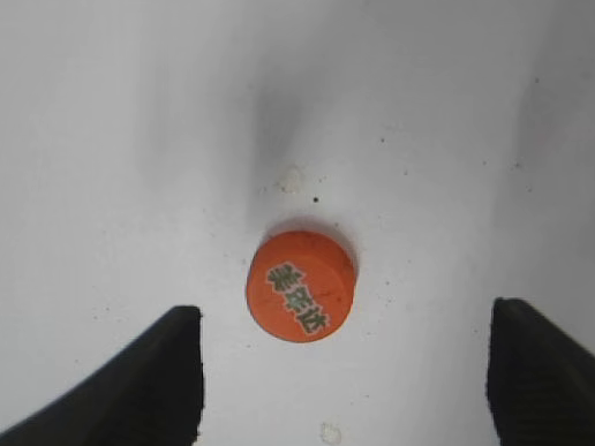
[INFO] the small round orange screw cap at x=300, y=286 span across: 1.0 inches
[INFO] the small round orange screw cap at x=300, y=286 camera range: 5.5 inches
